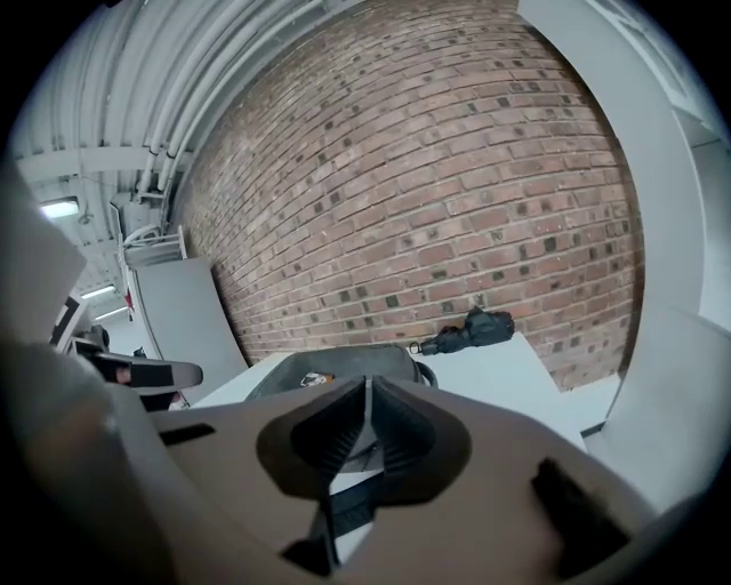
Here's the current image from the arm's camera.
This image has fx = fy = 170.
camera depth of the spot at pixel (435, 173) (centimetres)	43.2
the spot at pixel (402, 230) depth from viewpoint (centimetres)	51.7
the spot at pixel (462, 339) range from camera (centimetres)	44.9
